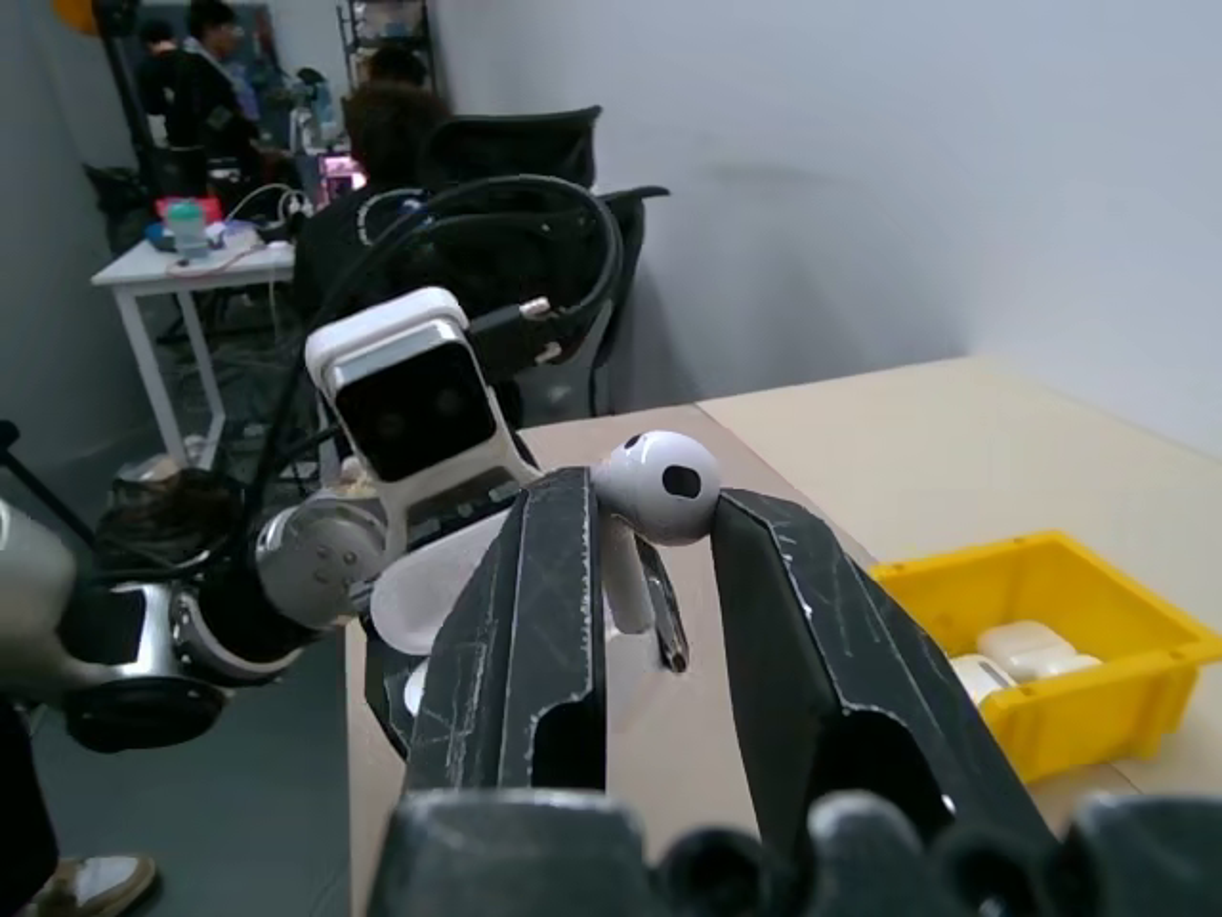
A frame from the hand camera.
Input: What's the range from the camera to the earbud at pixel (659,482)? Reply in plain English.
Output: Somewhere near 9 cm.
